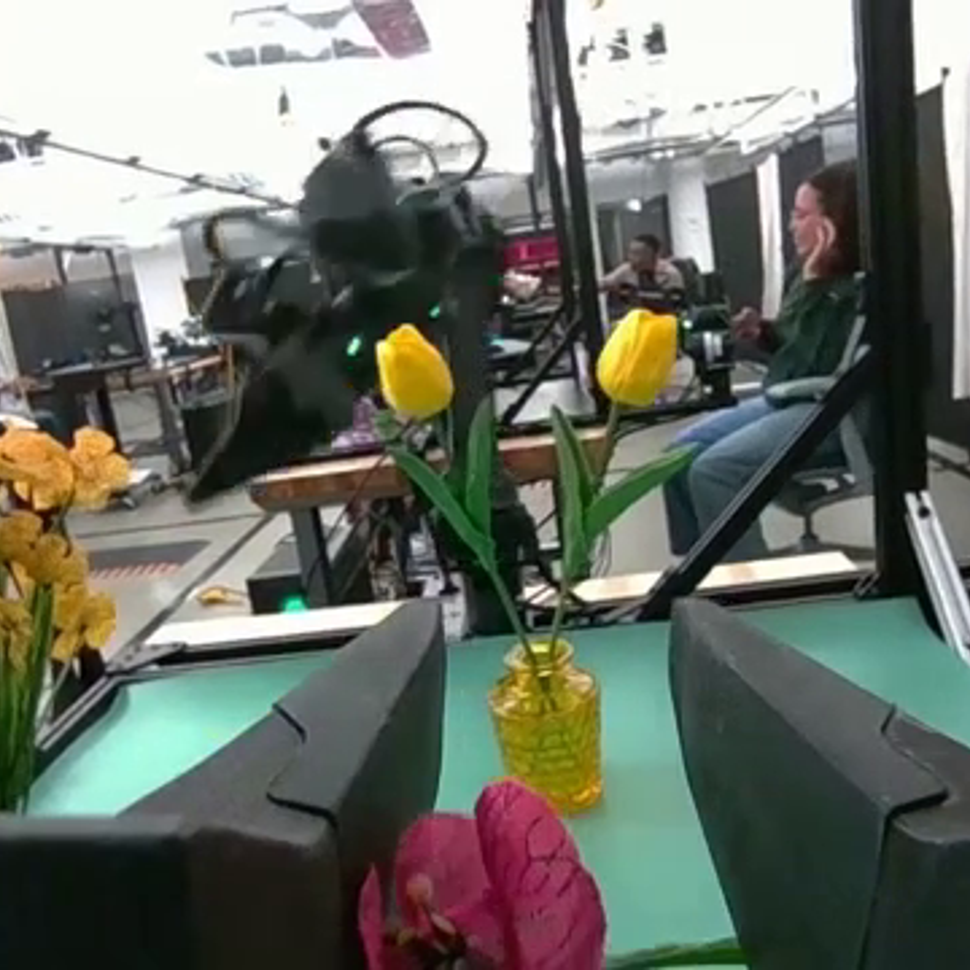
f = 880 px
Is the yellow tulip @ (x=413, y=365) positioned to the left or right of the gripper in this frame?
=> left
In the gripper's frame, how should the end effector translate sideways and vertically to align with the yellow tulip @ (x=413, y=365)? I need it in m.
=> left 0.054 meters, then down 0.045 meters
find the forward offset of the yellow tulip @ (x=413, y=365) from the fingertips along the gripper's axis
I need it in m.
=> around 0.392 meters
